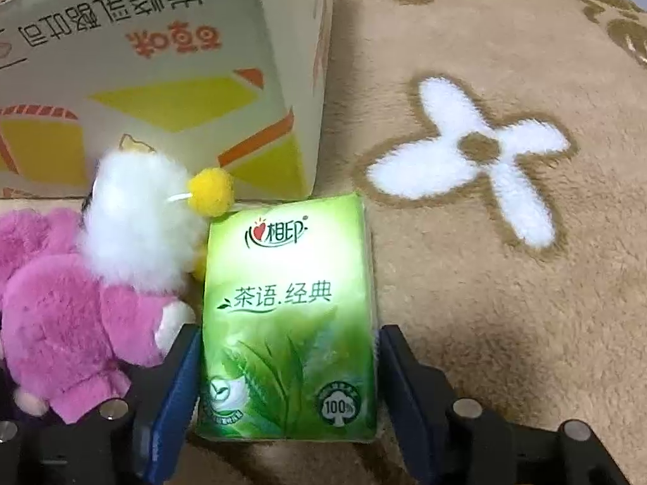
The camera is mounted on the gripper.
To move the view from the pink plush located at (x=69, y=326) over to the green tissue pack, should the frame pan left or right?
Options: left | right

right

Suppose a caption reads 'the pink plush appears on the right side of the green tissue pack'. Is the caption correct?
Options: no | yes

no

